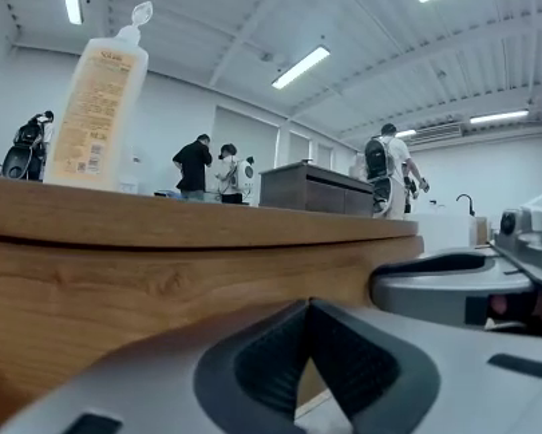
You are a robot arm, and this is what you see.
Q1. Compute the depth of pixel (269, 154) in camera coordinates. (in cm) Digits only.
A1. 424.1

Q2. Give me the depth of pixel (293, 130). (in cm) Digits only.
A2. 442.0

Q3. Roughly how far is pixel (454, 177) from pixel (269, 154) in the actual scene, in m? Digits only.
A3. 4.308

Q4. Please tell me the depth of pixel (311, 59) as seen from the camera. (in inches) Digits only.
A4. 84.5

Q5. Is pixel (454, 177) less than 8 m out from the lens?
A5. Yes

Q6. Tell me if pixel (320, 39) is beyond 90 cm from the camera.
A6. Yes

